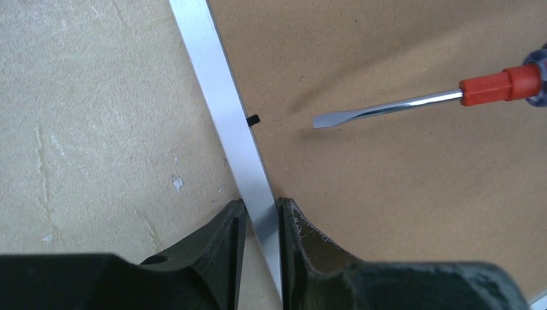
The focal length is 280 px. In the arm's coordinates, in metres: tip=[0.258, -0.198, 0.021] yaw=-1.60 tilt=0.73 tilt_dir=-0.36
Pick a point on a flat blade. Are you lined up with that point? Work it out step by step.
Flat blade: at (332, 119)
Where the gripper would land if it went straight down: (262, 203)
Error right in the image ≈ 0.035 m
Error up in the image ≈ 0.045 m
Image right, in the arm's axes = (cos(yaw), sin(yaw)) = (cos(-1.60), sin(-1.60)) = (-0.029, -1.000)
Image up, in the arm's axes = (-sin(yaw), cos(yaw)) = (1.000, -0.029)
Move = error right * image right + error up * image up = 0.035 * (-0.029, -1.000) + 0.045 * (1.000, -0.029) = (0.044, -0.036) m
New position = tip + move = (0.258, -0.198) + (0.044, -0.036) = (0.302, -0.234) m
Length of the move = sqrt(0.044^2 + (-0.036)^2) = 0.057 m
Lined up (within 0.02 m)? 0.057 >= 0.02, so no
